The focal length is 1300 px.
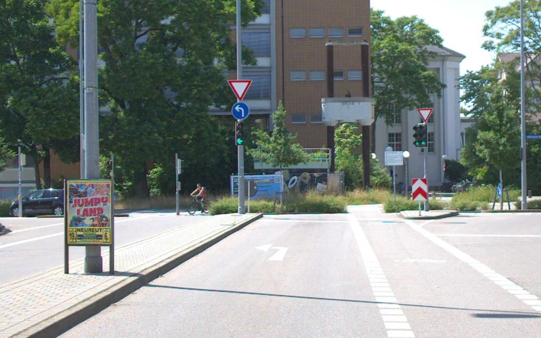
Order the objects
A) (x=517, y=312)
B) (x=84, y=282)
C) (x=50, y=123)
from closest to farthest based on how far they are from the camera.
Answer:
(x=517, y=312), (x=84, y=282), (x=50, y=123)

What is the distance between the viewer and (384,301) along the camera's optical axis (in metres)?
15.8

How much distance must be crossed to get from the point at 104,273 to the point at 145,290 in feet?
3.91

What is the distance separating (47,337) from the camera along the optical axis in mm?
11208

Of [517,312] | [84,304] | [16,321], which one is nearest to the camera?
[16,321]

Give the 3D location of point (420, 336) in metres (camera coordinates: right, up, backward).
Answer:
(1.43, -1.59, -12.33)

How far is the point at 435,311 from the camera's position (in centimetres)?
1486

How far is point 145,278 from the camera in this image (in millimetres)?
17244

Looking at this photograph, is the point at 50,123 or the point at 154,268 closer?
the point at 154,268

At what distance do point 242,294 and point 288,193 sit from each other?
55815 mm

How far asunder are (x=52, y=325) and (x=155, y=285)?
5.37 m

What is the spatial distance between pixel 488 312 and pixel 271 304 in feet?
8.36

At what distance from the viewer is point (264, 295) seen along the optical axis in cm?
1635

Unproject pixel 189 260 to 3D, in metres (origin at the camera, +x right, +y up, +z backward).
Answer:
(-1.33, -1.49, -21.19)

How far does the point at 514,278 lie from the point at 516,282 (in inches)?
28.7

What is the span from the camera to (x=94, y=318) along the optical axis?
1317 centimetres

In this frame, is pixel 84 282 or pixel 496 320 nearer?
pixel 496 320

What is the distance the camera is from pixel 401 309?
1482 centimetres

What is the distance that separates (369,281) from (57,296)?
561 cm

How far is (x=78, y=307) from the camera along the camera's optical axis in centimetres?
1339

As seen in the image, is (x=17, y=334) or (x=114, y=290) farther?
(x=114, y=290)

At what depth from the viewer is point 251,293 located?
16507mm

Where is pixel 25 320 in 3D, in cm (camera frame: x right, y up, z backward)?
(-228, -141, -1214)
